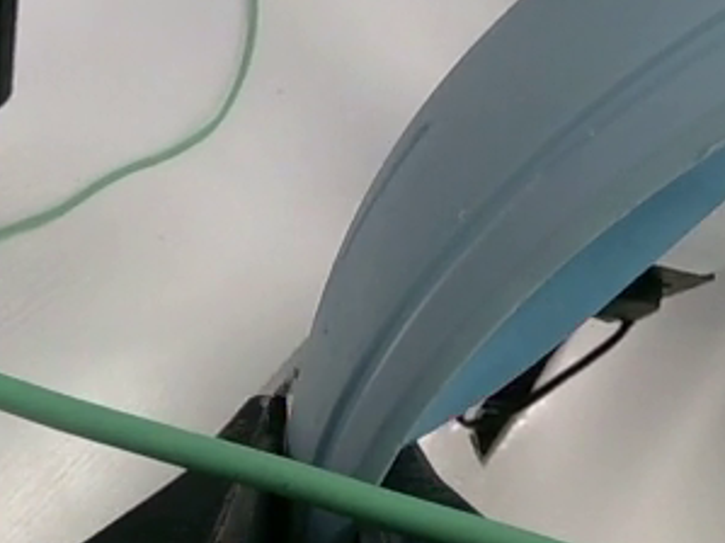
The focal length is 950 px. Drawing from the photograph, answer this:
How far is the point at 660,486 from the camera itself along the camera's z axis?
2.442 feet

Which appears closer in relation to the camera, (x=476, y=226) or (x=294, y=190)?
(x=476, y=226)

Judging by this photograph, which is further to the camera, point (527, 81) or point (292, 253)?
point (292, 253)

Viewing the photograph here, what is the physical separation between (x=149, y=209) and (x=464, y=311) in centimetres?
39.1

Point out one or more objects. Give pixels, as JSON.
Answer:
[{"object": "thin pale green cable", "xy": [64, 413]}]

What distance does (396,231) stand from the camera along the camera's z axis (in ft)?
0.327

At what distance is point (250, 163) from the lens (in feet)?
1.684

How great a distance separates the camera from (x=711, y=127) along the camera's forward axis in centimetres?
8.3

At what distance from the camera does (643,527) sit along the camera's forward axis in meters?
0.718

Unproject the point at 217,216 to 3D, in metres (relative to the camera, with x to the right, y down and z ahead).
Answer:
(-0.075, -0.028, 0.491)

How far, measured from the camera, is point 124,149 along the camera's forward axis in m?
0.461

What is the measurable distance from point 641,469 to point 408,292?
0.686 m

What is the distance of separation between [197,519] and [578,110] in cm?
5.4

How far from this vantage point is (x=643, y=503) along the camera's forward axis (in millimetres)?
724

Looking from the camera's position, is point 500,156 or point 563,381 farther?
point 563,381

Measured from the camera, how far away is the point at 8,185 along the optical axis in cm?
41.6

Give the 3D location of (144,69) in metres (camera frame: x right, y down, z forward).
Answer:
(-0.109, -0.100, 0.476)

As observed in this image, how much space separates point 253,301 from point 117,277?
3.13 inches
